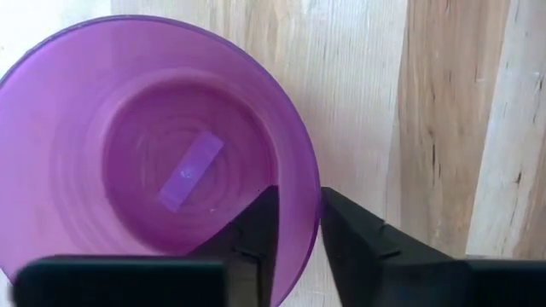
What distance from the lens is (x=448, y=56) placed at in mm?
129

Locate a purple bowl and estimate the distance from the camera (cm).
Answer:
[85,101], 11.7 cm

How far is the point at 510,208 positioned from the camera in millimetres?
136

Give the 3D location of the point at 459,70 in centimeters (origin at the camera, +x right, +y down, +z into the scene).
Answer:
(8.7, -4.1, 13.0)

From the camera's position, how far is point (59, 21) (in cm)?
13.4

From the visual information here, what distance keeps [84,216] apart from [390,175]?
14.5 centimetres

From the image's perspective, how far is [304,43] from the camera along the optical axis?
131mm

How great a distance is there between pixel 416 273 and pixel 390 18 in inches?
4.78

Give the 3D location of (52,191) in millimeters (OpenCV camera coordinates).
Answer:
(-95, 15, 117)

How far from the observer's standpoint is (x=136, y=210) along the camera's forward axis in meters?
0.14

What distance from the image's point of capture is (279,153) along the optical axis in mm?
128

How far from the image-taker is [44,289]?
3.5 centimetres

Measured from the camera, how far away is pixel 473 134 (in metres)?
0.13

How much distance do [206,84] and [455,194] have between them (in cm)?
13.2

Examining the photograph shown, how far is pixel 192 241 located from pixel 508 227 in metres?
0.16

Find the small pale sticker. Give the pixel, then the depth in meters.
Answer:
(191,170), 0.133 meters
